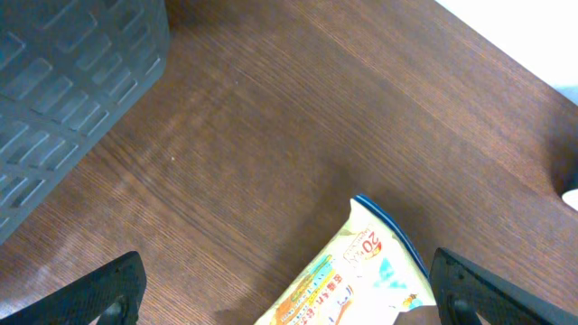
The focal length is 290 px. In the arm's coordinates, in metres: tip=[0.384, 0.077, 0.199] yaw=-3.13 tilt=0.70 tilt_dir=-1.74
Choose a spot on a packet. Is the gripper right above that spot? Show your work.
Packet: at (362, 283)
Spot straight below the gripper: (257, 241)
Gap right in the picture ≈ 0.095 m
Gap up in the picture ≈ -0.037 m
Picture right, in the arm's axes = (cos(yaw), sin(yaw)) = (cos(-3.13), sin(-3.13)) = (-1.000, -0.012)
Picture up, in the arm's axes = (-sin(yaw), cos(yaw)) = (0.012, -1.000)
Move = gap right * picture right + gap up * picture up = 0.095 * (-1.000, -0.012) + (-0.037) * (0.012, -1.000) = (-0.095, 0.036) m
New position = tip + move = (0.384, 0.077) + (-0.095, 0.036) = (0.289, 0.113) m
Distance to move = sqrt((-0.095)^2 + 0.036^2) = 0.102 m
Lined up (within 0.02 m)? 0.102 >= 0.02, so no
